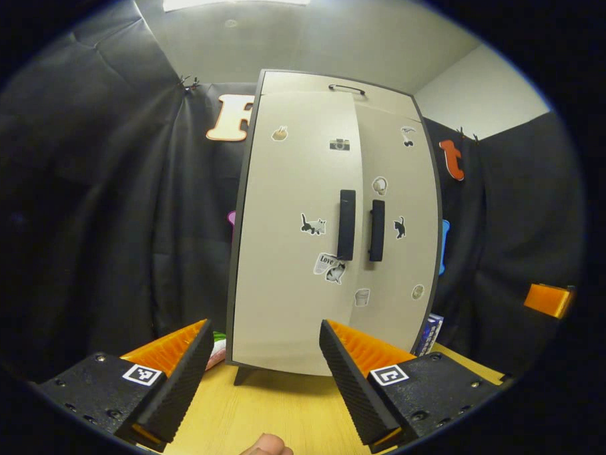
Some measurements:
Question: Find how much deeper pixel [172, 288] is than pixel [226, 349] in this image.
Answer: approximately 29.3 centimetres

Question: How far into the scene is pixel [287, 117], counting from the camera?
Answer: approximately 45.9 centimetres

Question: dist pixel [187, 204] to pixel [274, 374]?
Answer: approximately 79.5 centimetres

Question: Say whether pixel [187, 204] is located less than 200 centimetres from the camera that shot this. Return a boolean.
Answer: true

Question: Checking: how far is pixel [274, 374] from my camera right now?
Answer: approximately 51.5 centimetres

Question: What depth does the camera see pixel [282, 227] at?
Answer: approximately 43.8 centimetres

